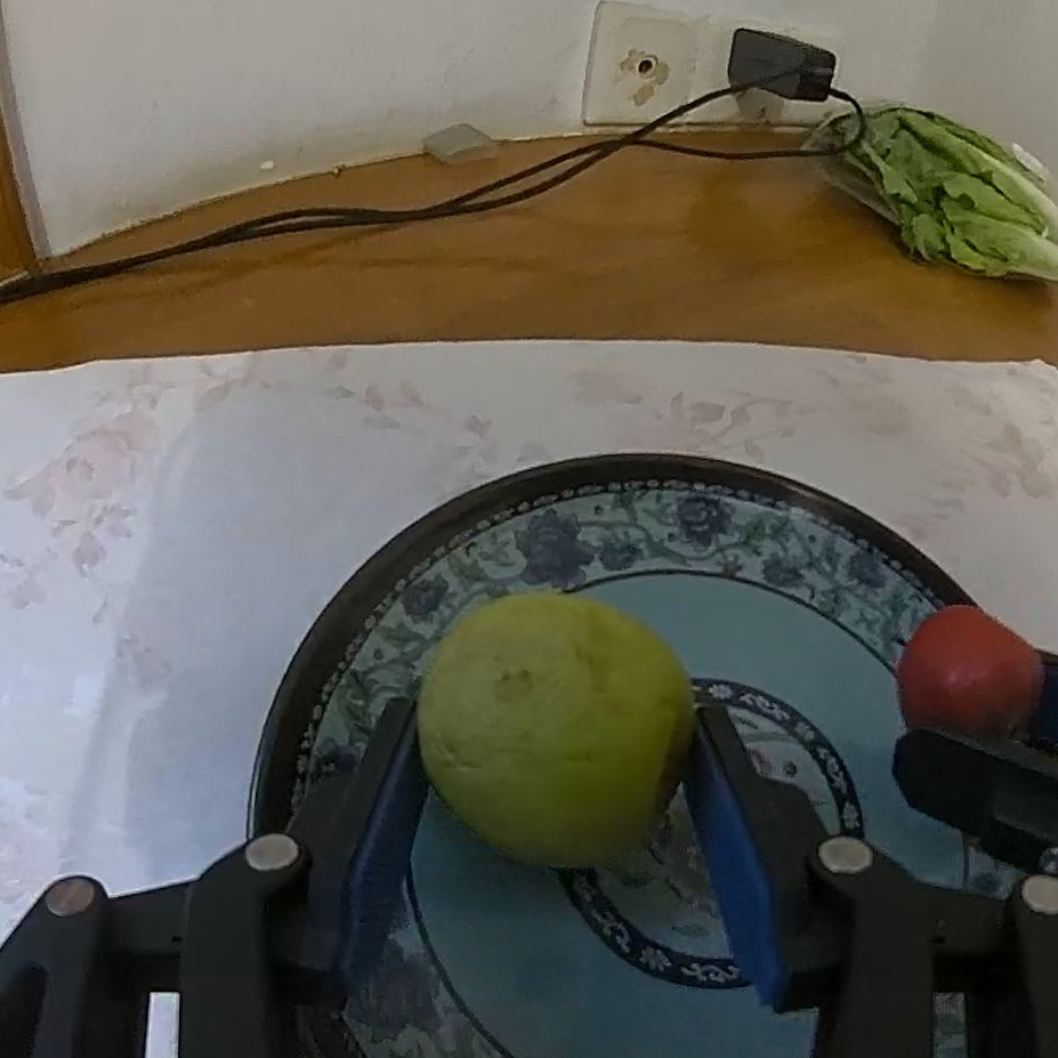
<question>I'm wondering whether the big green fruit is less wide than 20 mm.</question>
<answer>No.</answer>
